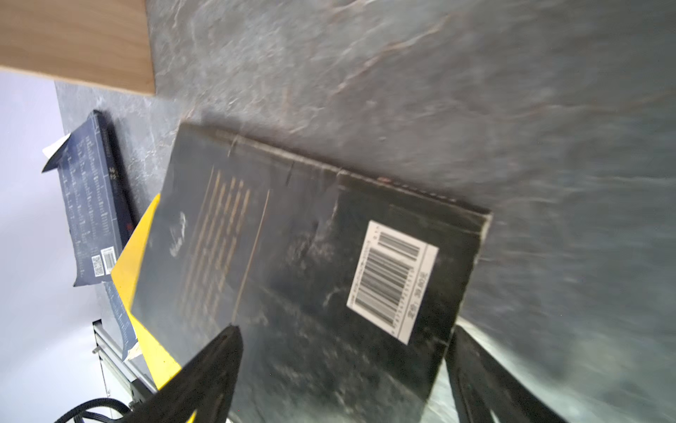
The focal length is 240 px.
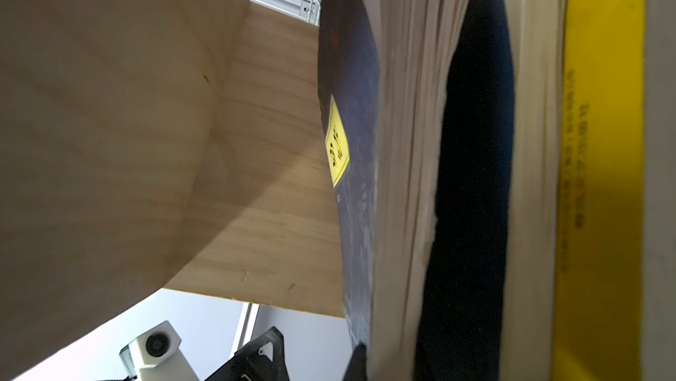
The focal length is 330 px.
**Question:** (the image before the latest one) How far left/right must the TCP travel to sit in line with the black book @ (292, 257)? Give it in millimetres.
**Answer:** The left-right offset of the black book @ (292, 257) with respect to the end effector is 24 millimetres to the left.

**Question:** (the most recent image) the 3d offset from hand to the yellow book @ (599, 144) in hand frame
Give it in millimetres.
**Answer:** The gripper-frame move from the fingertips to the yellow book @ (599, 144) is 45 millimetres to the right, 61 millimetres up and 2 millimetres forward.

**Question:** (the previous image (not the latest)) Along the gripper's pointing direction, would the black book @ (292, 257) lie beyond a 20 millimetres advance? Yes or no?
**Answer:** yes

